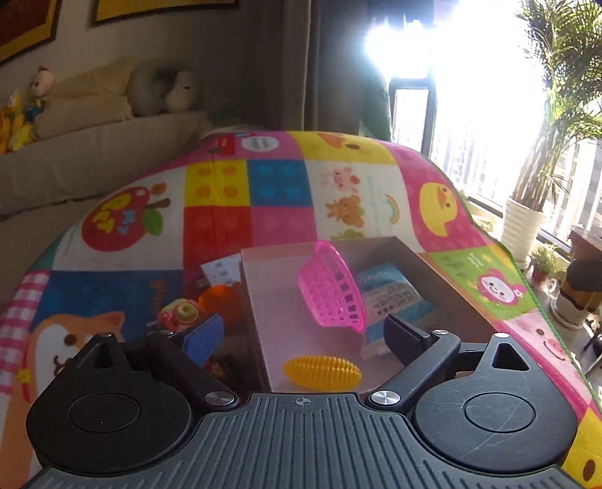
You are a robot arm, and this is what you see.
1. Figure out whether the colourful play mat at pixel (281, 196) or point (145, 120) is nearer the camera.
the colourful play mat at pixel (281, 196)
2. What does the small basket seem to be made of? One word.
Plastic
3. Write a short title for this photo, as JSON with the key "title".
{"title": "Robot Gripper Facing a Box of Items in a Sunny Room"}
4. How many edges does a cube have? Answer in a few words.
Twelve edges
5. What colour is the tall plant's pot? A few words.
White
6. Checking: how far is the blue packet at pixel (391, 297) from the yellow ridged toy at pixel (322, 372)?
11.2 centimetres
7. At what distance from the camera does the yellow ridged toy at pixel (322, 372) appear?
19.9 centimetres
